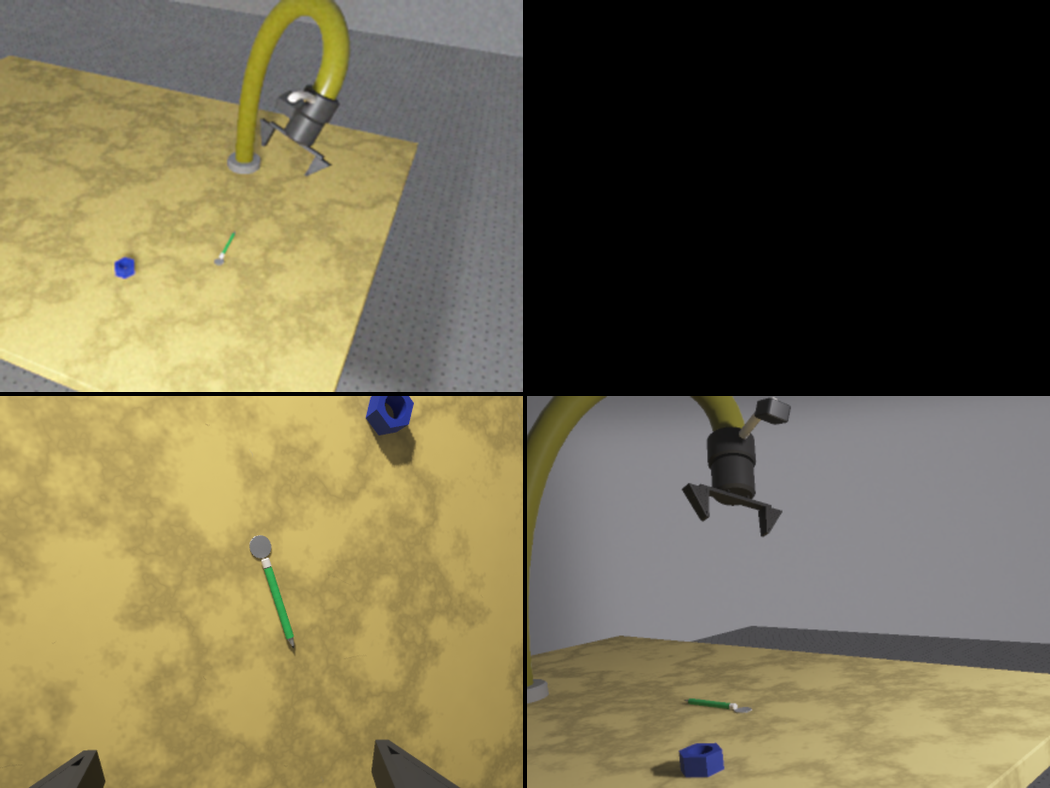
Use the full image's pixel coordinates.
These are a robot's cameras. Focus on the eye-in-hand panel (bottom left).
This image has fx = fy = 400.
gripper advance to level with the coin at pixel x=260, y=547 = 10.4 inches.
the nut at pixel x=382, y=418 distance from fingertips = 14.7 inches.
fingertip approach offset of the pen at pixel x=278, y=600 = 9.6 inches.
